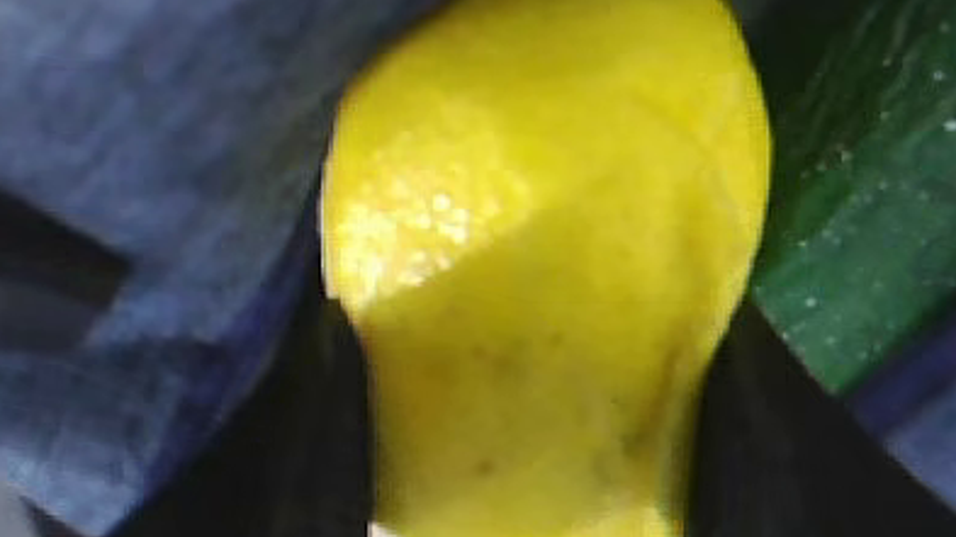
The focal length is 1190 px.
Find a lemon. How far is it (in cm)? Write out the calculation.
Pixel: (546, 246)
Opposite edges: (322, 257), (752, 257)
Apparent span = 752 − 322 = 430 px
Real span ≈ 4.2 cm
Depth = focal length × real span ÷ apparent span = 1190 × 4.2 ÷ 430 = 11.6 cm
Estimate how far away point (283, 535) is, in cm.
7.7
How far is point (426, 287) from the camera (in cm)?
11.1
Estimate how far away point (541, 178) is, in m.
0.108
